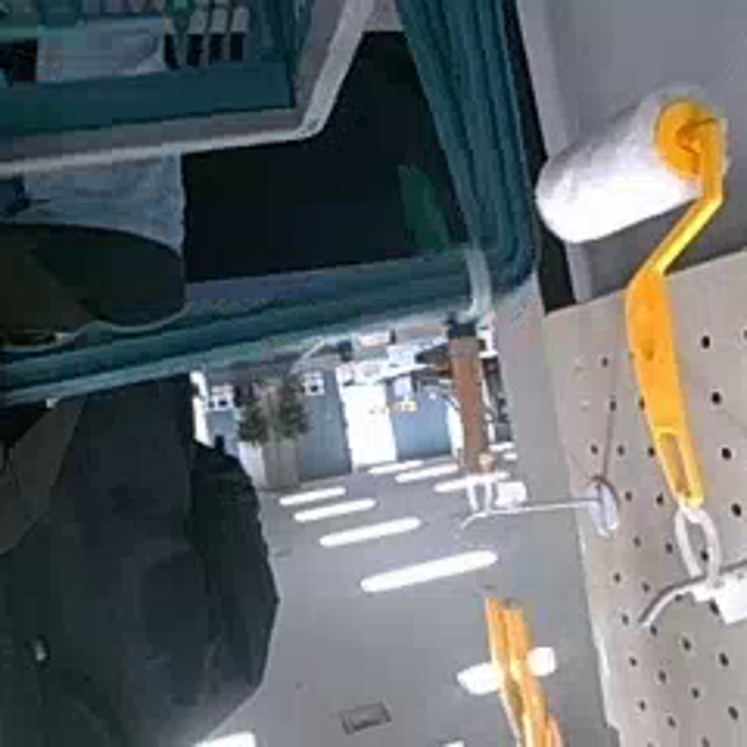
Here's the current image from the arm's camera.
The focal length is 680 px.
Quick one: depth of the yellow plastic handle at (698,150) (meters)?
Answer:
0.230 metres
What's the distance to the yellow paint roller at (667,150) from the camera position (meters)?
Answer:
0.235 metres
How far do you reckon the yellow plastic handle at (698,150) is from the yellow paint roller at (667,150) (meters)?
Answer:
0.010 metres
